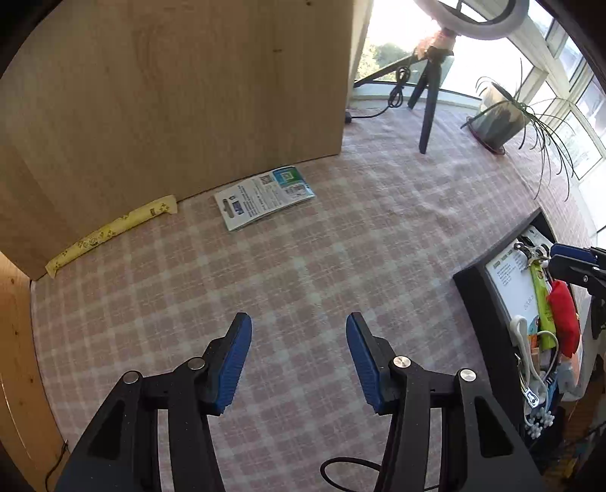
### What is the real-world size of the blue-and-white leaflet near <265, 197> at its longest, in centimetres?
10.8 centimeters

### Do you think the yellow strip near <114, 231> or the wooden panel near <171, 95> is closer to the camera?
the wooden panel

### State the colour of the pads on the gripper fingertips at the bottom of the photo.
The fingertip pads are blue.

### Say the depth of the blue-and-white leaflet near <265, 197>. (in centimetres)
26.6 centimeters

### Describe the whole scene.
A robot gripper with two black fingers reaches over a table covered with a checked cloth, where a flat printed packet and a long yellow strip lie beside a wooden board. On the right is a dark box filled with assorted items, including cables and something red. A tripod and a potted plant stand near bright windows at the back.

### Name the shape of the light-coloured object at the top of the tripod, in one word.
Ring

